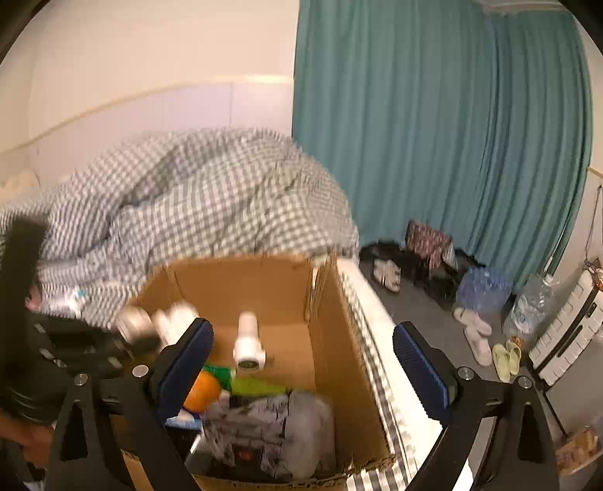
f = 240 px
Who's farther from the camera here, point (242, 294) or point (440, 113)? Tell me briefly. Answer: My answer is point (440, 113).
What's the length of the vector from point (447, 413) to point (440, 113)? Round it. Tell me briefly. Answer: I get 1.84 m.
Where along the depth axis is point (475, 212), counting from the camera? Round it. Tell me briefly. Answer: Roughly 1.69 m.
